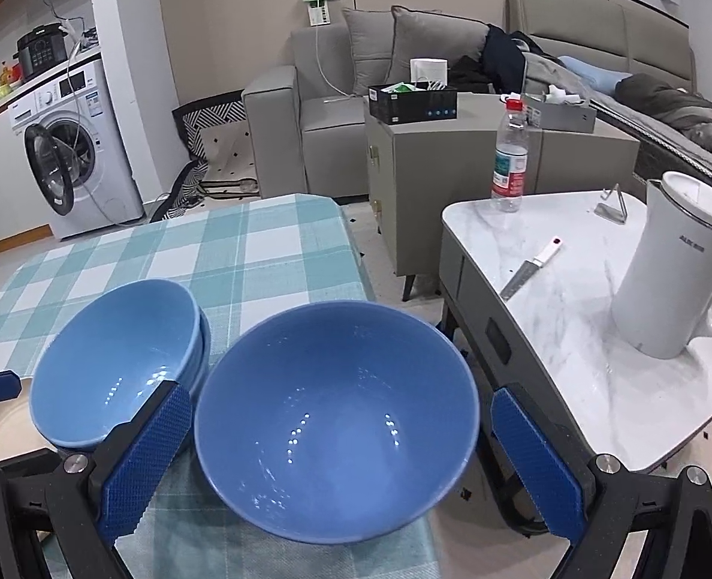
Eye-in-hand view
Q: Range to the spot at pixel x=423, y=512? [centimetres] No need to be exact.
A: 15 cm
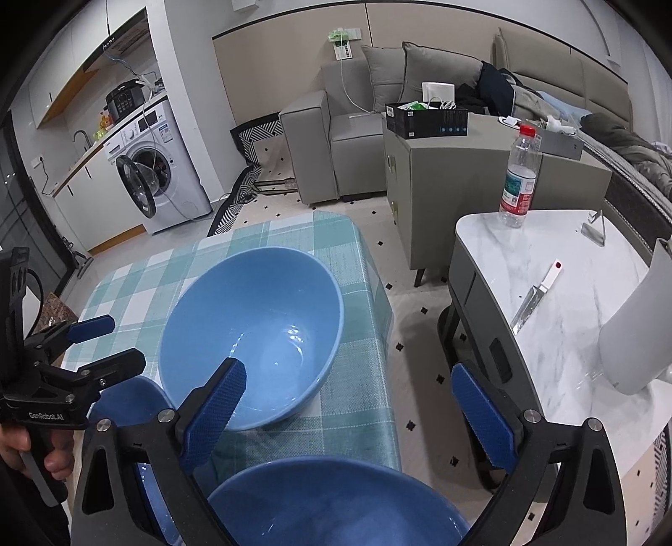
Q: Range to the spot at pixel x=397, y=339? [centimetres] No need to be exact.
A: 75 cm
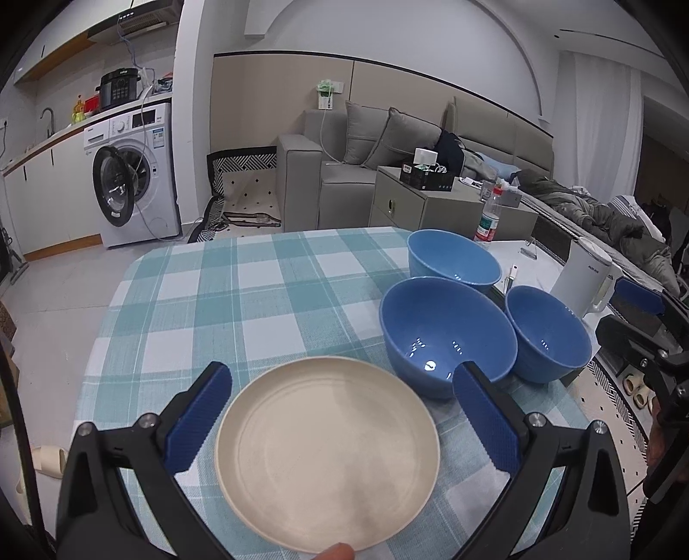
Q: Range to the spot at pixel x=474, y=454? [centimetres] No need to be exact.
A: 22 cm
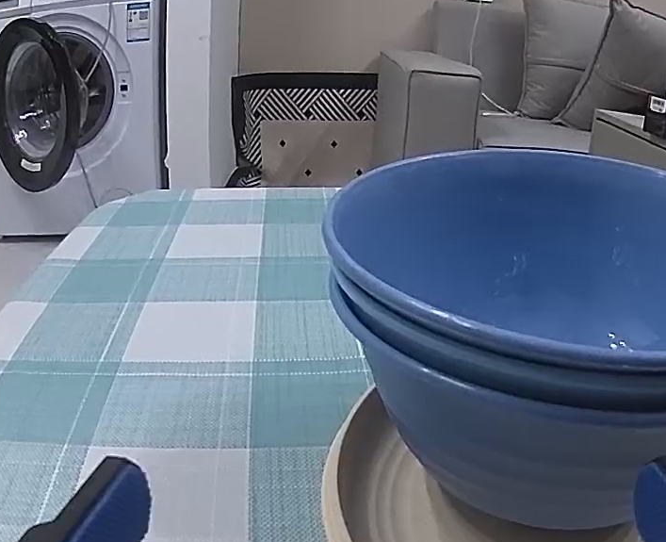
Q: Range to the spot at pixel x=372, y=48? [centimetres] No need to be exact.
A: 200 cm
